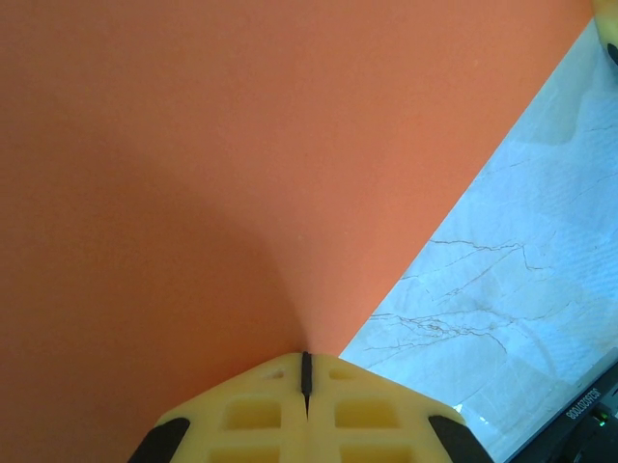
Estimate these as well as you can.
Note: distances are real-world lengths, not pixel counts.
Measure the straight-line distance from the point at (516,285) to the point at (440,59).
~10.4 cm

Depth to the point at (39,402), please.
~6.1 cm

How far is the point at (516,285) from where the picture was taken?
~14.9 cm

Is the point at (59,416) set back farther from the camera than the point at (453,50)?
nope

The point at (440,59) is how far from the camera?
~8.4 cm

From the camera's point of view, is the point at (49,136) or the point at (544,111) farther away?
the point at (544,111)

